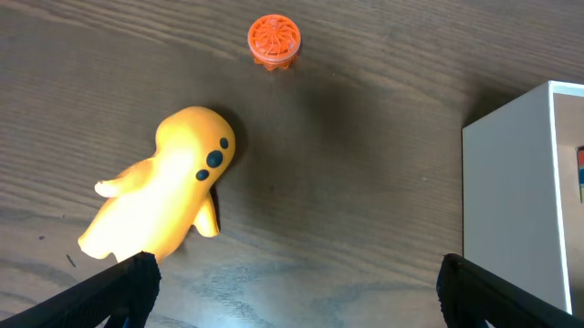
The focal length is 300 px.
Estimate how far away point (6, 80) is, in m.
0.286
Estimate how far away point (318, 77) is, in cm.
30.8
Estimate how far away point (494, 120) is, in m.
0.248
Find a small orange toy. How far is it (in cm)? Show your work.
Pixel: (273, 40)
Edge pixels: (248, 42), (300, 42)
Span in the image = 300 - 248 = 52 px
Actual span ~ 5.0 cm
Depth = focal length * actual span / span in the image = 300 * 5.0 / 52 = 28.8 cm
